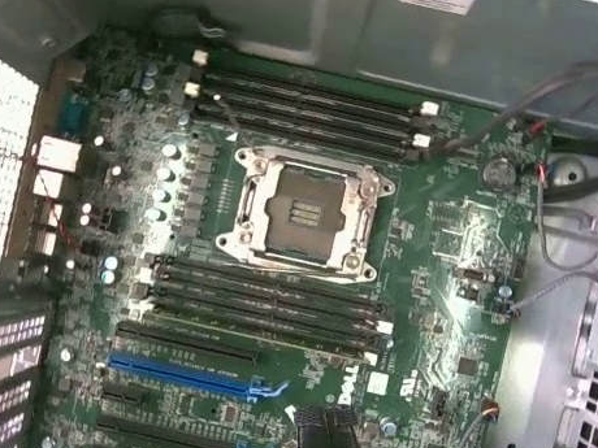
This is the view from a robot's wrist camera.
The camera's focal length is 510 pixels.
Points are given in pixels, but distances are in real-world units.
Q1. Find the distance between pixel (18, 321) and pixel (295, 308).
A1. about 6 inches

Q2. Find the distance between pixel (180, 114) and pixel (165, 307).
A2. about 5 inches

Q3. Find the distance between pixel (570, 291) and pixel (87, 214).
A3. about 13 inches

